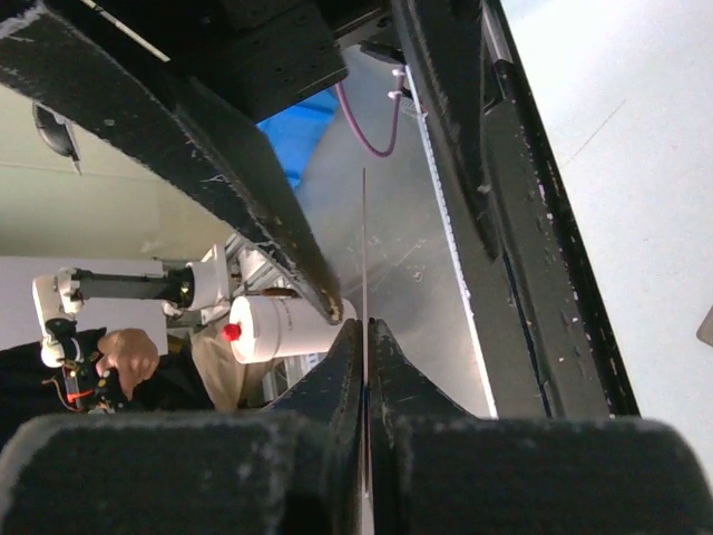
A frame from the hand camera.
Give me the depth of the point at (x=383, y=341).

4.7 inches

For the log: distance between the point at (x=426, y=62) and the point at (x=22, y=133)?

64.1 inches

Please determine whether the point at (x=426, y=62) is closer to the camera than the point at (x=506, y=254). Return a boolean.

true

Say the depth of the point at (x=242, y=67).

5.7 inches

